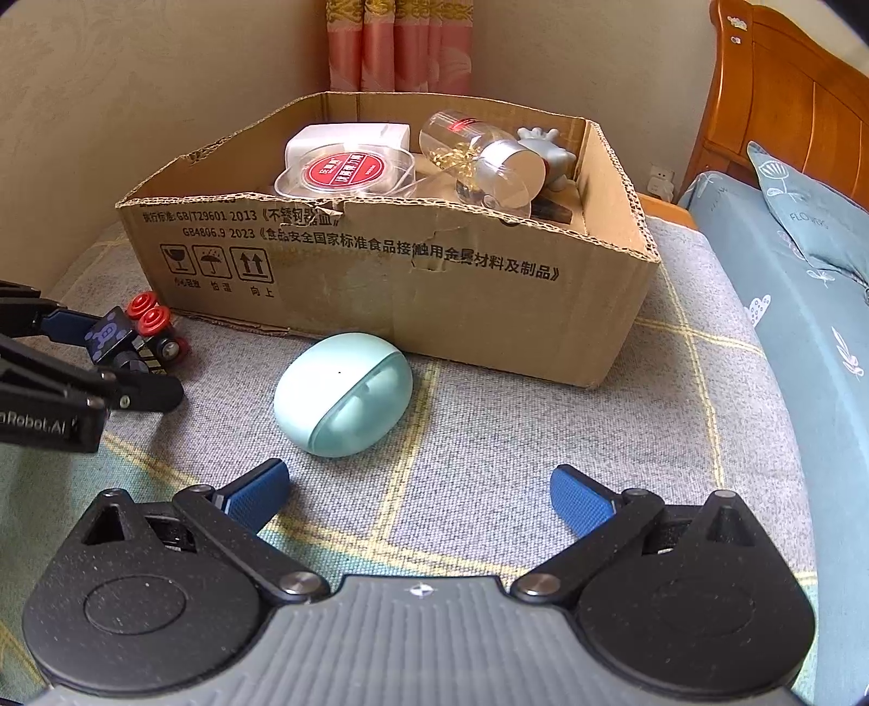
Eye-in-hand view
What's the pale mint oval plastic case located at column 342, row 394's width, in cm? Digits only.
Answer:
5.6
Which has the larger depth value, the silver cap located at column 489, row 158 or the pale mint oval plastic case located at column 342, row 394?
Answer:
silver cap
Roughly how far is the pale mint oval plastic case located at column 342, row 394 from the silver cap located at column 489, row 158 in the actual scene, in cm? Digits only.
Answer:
15.7
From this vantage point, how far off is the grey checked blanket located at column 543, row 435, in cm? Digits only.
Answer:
16.4
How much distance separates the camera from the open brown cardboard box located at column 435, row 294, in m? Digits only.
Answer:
0.153
